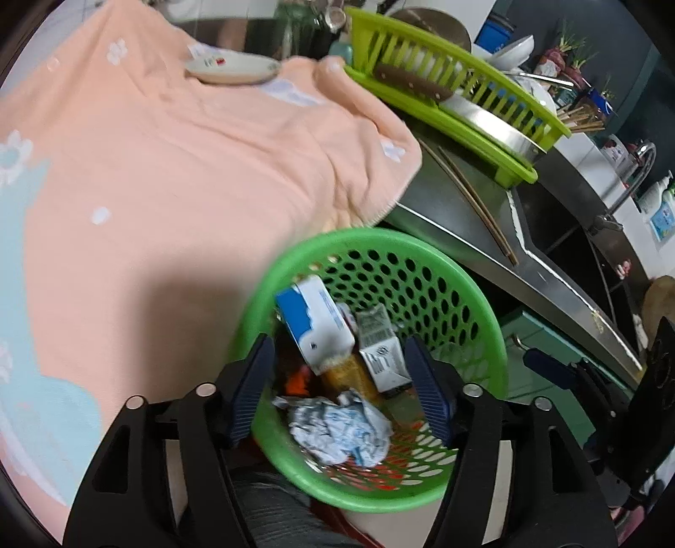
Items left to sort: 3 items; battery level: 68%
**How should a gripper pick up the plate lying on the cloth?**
Gently by the rim, keeping it level

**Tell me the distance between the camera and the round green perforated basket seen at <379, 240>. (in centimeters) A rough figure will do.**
27 cm.

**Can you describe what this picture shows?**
A black gripper is held over a round green basket of discarded packaging, beside a peach cloth and a metal kitchen counter with a lime dish rack.

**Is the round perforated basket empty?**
No, it has items inside

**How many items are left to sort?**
3 items

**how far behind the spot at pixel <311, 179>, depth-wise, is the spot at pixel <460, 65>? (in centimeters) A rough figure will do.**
4 cm.

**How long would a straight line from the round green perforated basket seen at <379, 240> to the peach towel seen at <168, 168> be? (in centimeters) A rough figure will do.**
23 cm.

